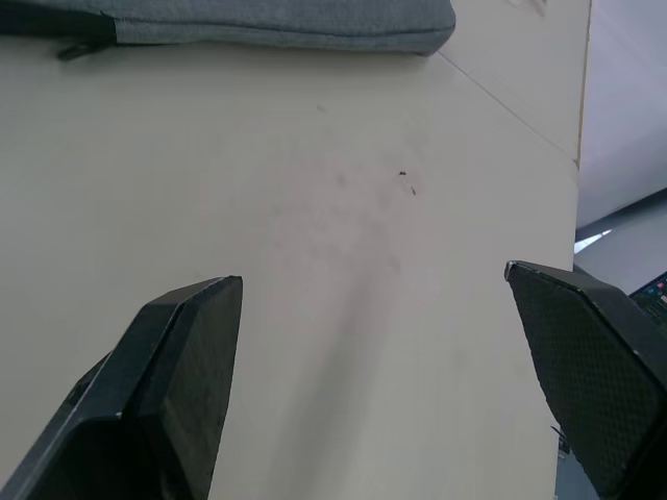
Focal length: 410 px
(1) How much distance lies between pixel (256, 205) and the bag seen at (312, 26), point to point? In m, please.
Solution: About 0.096 meters.
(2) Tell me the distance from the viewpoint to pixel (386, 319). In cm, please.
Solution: About 18.2 centimeters.
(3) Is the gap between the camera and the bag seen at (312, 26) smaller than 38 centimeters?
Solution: Yes.
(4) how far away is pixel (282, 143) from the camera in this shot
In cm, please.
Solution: About 19.6 centimeters.
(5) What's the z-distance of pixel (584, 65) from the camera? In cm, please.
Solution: About 41.5 centimeters.
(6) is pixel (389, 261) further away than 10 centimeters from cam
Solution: Yes.
